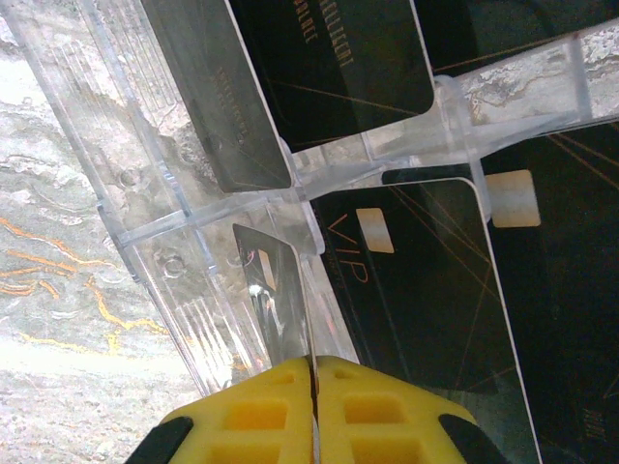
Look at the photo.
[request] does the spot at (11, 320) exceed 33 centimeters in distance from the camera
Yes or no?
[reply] no
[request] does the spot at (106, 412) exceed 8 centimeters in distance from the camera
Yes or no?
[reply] yes
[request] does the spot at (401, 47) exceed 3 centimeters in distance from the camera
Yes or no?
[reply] yes
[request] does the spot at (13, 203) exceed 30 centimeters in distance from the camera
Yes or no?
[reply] no
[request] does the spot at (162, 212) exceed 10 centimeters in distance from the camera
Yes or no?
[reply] yes
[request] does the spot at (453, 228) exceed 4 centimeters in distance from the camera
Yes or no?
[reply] yes
